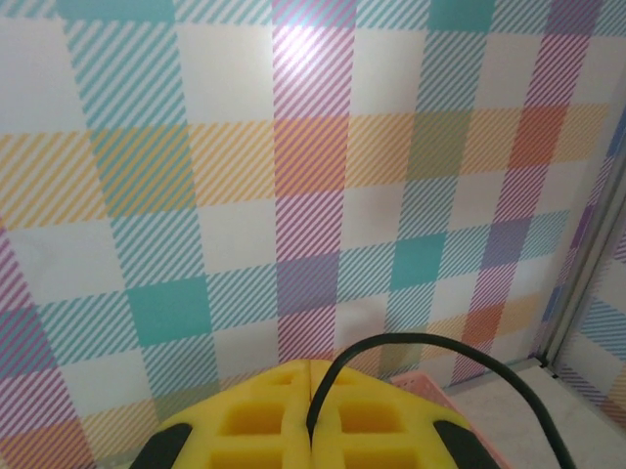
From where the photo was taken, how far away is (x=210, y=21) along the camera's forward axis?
13.42 inches

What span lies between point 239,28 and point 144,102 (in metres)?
0.110

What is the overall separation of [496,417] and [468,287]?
24.7 centimetres

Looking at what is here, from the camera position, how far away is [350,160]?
1.497 feet

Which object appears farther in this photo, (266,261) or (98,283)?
(266,261)

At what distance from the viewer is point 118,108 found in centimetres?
34.5

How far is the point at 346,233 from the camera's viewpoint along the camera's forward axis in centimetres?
50.2

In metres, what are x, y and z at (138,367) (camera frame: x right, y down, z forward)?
(-0.211, 0.165, 0.476)

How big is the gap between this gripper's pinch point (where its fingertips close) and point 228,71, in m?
0.341

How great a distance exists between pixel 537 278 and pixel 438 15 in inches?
20.67

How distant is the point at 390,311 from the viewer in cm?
60.1

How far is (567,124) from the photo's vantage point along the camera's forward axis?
1.848ft

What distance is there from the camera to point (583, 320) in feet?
2.500

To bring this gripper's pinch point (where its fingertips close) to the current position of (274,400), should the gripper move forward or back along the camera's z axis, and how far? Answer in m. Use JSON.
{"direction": "back", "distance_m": 0.021}

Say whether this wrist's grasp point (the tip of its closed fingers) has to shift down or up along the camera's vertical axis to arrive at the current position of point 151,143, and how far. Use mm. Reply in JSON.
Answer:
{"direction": "up", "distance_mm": 124}

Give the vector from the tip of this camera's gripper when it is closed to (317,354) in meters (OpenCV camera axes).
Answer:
(0.014, 0.145, 0.490)

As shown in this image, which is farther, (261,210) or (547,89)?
(547,89)

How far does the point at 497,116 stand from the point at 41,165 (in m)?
0.528

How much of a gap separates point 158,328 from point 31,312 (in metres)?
0.131

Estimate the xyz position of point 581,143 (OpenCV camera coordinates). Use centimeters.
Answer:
(42.7, -14.5, 59.3)

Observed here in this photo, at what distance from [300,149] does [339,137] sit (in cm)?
4.9

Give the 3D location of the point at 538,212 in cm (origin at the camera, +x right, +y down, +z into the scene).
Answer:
(38.1, -3.8, 62.9)

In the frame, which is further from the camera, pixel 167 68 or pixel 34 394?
pixel 34 394

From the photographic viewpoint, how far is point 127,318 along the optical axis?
44.1 centimetres

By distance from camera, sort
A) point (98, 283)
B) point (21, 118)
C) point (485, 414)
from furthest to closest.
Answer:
point (485, 414) → point (98, 283) → point (21, 118)

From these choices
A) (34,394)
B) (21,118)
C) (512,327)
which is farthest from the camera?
(512,327)

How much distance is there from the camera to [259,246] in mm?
463
